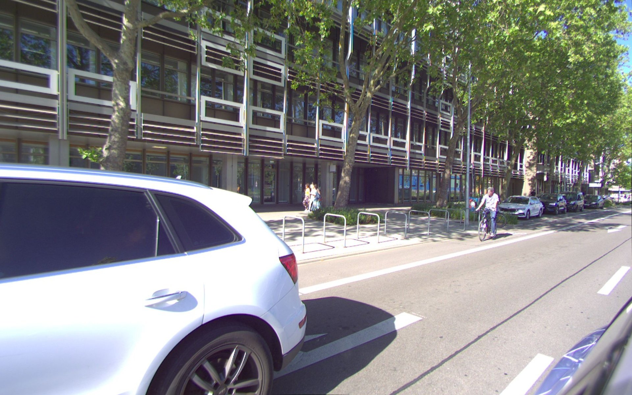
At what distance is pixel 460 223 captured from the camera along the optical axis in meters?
15.9

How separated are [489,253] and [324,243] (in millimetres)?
4268

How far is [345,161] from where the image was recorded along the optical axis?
1598 centimetres

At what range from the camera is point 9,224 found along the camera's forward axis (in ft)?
4.85

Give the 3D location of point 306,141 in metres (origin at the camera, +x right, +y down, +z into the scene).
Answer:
(-0.31, -3.20, 20.76)

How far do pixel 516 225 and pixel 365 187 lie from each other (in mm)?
14576

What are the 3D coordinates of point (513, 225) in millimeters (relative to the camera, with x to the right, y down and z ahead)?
(9823, 1482, 15868)

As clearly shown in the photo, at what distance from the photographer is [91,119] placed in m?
13.3

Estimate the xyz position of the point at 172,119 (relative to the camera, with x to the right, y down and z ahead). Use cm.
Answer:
(-611, -315, 1434)

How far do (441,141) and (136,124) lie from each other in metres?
27.6

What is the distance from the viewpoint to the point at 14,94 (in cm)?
1099

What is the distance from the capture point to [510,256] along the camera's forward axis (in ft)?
25.9

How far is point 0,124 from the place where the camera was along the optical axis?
11.5 m

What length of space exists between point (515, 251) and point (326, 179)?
14900mm

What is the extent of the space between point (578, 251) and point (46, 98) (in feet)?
56.6

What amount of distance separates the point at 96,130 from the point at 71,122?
1.26m

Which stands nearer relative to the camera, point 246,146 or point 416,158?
point 246,146

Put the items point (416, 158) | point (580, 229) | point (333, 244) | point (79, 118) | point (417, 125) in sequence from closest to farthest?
point (333, 244) < point (79, 118) < point (580, 229) < point (416, 158) < point (417, 125)

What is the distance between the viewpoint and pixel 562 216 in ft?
72.0

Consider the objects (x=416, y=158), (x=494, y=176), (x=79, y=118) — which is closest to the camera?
(x=79, y=118)

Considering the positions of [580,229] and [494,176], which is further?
[494,176]

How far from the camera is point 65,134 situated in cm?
1309
